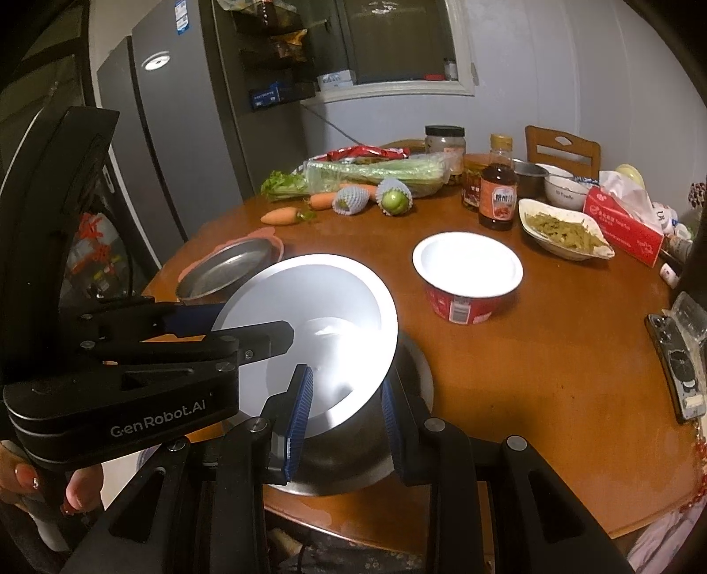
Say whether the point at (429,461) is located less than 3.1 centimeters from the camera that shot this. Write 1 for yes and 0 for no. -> 0
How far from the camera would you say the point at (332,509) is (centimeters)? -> 14.5
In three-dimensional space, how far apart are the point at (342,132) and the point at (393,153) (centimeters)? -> 99.3
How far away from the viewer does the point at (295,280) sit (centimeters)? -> 17.2
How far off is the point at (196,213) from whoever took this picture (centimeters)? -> 107.4
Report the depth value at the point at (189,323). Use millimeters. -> 141
